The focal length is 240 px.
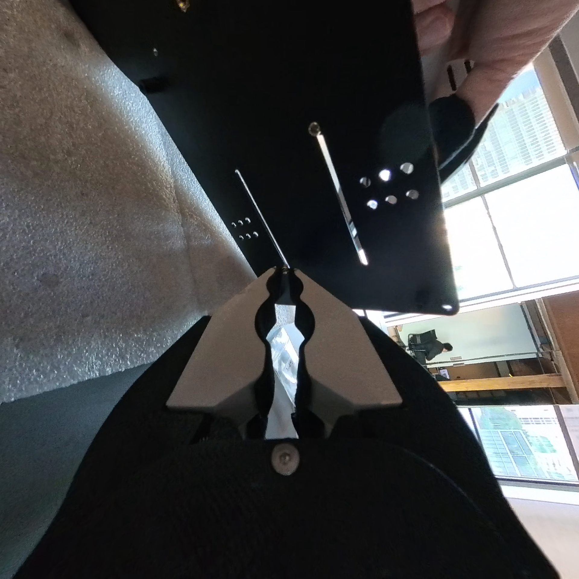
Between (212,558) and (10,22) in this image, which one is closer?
(212,558)

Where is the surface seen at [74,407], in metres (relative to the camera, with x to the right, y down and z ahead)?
(-0.075, 0.041, 0.084)

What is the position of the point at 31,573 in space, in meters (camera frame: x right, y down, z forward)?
(-0.042, 0.047, 0.040)

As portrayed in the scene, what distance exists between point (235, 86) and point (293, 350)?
0.177m

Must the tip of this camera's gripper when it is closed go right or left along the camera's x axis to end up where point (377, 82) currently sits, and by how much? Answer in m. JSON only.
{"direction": "right", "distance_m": 0.030}

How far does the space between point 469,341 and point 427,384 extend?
4046 mm

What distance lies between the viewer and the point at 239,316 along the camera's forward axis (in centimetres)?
9.4

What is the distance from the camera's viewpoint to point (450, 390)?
10.654 feet

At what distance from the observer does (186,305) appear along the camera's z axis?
0.429 ft

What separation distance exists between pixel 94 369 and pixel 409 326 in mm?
3972

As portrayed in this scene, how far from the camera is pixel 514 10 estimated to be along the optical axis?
0.101m

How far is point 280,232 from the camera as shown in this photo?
0.145 meters

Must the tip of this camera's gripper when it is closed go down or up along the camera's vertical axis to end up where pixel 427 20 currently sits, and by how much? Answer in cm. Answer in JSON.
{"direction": "up", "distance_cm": 10.6}

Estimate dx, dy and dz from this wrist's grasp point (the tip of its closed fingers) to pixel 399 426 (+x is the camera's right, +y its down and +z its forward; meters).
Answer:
(0.028, 0.047, -0.094)

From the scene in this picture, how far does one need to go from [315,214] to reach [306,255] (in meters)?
0.028

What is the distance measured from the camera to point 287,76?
9.0 centimetres

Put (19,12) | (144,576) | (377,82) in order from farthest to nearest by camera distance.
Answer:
(19,12) > (377,82) > (144,576)

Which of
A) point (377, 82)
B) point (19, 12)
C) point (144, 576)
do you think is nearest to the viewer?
point (144, 576)

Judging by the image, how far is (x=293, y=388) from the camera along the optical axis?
0.633 ft

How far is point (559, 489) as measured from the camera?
2.618m

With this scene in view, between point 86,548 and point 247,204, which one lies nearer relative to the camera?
point 86,548

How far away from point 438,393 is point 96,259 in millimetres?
132

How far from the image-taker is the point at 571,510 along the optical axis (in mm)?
2500

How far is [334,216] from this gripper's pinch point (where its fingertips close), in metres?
0.048

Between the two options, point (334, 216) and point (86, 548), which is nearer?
point (86, 548)

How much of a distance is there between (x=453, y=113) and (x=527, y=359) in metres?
4.205

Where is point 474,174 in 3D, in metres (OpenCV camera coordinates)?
(2.163, -1.342, 2.841)
